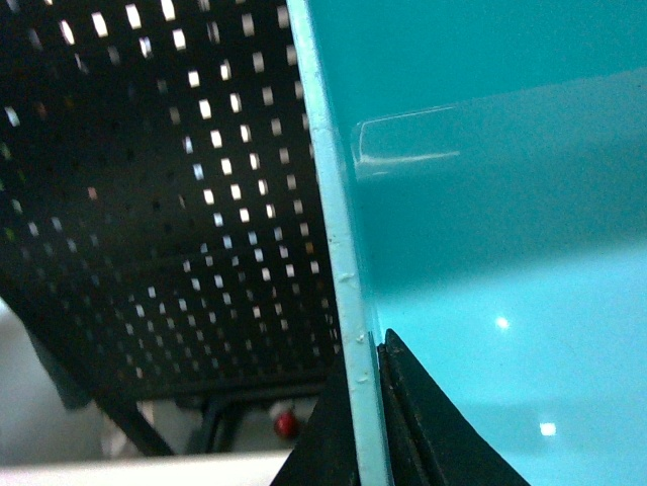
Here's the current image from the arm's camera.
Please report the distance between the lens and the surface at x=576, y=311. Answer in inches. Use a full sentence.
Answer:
The distance between the lens and the surface at x=576, y=311 is 6.3 in.
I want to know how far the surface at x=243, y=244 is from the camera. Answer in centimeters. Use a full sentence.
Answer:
The surface at x=243, y=244 appears at a camera distance of 56.1 cm.
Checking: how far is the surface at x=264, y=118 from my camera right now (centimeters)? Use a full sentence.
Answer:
Along the camera's viewing axis, the surface at x=264, y=118 is 46.9 cm out.
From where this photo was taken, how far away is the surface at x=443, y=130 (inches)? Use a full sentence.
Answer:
In camera coordinates, the surface at x=443, y=130 has a depth of 6.7 in.
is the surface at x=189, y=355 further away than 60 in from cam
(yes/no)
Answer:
No.
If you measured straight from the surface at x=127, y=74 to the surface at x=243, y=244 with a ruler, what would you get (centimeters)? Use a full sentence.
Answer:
The segment joining the surface at x=127, y=74 and the surface at x=243, y=244 has a length of 24.1 cm.
